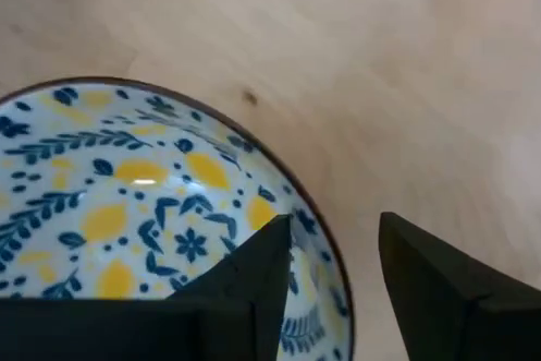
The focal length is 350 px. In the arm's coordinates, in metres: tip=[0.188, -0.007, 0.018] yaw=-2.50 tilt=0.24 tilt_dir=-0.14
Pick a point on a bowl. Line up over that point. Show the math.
Bowl: pixel (113, 184)
Where the gripper would land: (337, 201)
Gap right in the image ≈ -0.087 m
Gap up in the image ≈ 0.005 m
Image right, in the arm's axes = (cos(yaw), sin(yaw)) = (cos(-2.50), sin(-2.50)) = (-0.801, -0.598)
Image up, in the arm's axes = (-sin(yaw), cos(yaw)) = (0.598, -0.801)
Move = gap right × image right + gap up × image up = -0.087 × (-0.801, -0.598) + 0.005 × (0.598, -0.801) = (0.073, 0.048) m
Goal = tip + move = (0.188, -0.007) + (0.073, 0.048) = (0.261, 0.041) m
Length of the move = √(0.073² + 0.048²) = 0.087 m
Lined up to begin with (within 0.02 m)? 0.087 ≥ 0.02, so no
